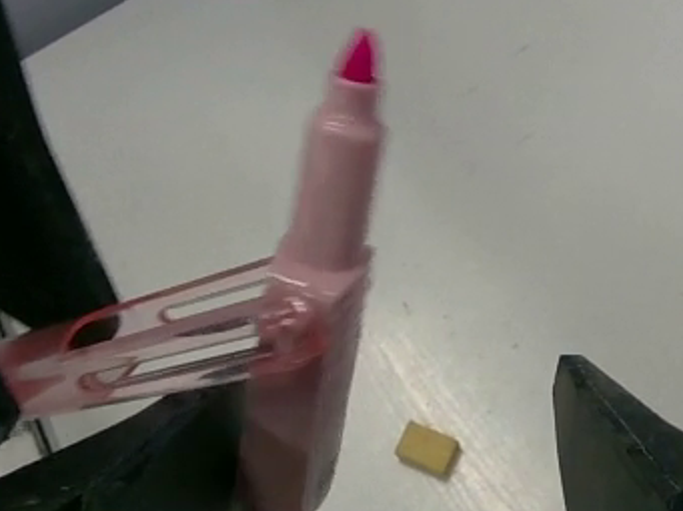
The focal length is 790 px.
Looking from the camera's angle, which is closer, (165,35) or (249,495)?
(249,495)

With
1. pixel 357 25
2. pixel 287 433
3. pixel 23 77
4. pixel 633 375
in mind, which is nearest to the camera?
pixel 287 433

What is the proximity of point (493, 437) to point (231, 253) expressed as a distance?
0.769ft

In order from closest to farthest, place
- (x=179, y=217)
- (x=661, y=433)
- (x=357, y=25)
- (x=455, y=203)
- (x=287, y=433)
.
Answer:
(x=661, y=433) < (x=287, y=433) < (x=455, y=203) < (x=179, y=217) < (x=357, y=25)

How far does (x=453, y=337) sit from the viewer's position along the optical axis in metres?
0.50

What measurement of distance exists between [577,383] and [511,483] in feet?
1.12

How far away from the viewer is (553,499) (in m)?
0.43

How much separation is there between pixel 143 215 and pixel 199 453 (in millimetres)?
525

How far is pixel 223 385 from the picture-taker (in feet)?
0.41

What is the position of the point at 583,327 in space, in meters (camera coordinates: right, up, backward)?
(0.151, -0.045, -0.477)

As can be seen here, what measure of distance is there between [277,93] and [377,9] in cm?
11.4

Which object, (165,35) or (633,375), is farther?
(165,35)

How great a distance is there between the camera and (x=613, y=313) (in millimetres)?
475

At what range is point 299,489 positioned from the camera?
5.01 inches

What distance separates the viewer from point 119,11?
754 millimetres

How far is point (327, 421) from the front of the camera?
0.12m

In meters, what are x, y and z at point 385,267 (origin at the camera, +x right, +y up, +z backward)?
(0.031, -0.008, -0.538)

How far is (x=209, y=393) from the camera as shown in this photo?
12.3cm

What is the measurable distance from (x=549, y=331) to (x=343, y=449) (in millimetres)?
147

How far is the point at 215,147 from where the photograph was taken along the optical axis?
24.98 inches

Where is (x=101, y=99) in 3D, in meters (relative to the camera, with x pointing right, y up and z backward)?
(-0.202, 0.133, -0.699)

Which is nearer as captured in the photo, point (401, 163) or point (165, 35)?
point (401, 163)

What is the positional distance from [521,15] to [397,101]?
12.5cm
